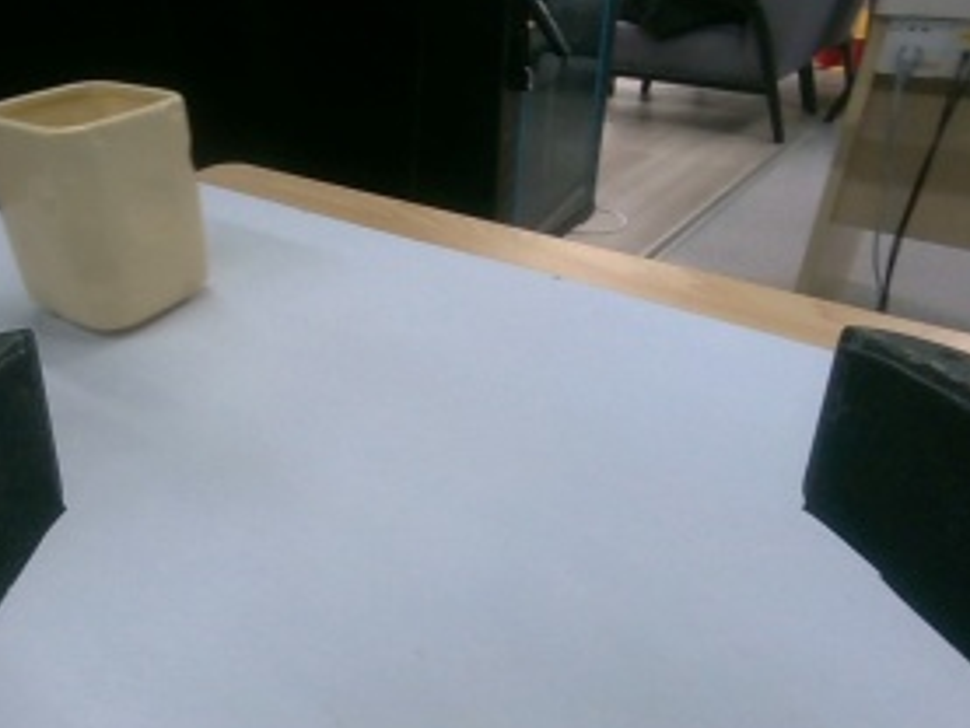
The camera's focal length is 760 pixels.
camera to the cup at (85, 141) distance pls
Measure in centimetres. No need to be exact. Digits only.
35
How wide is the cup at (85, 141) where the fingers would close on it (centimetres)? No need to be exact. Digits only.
10
